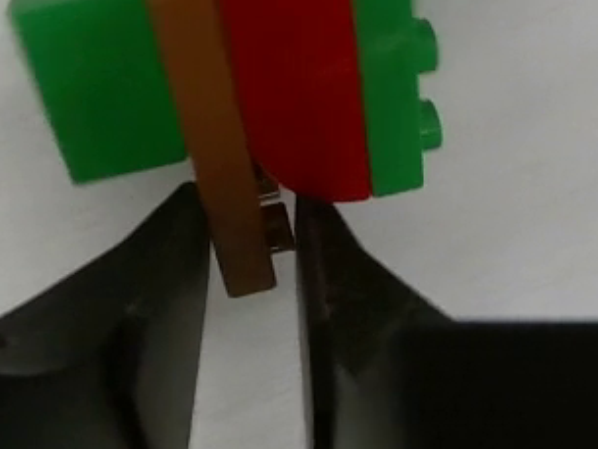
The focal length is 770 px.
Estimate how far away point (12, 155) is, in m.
0.156
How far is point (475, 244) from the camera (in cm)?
18.7
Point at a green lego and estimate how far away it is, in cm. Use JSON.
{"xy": [79, 12], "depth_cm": 10.9}
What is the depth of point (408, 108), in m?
0.127
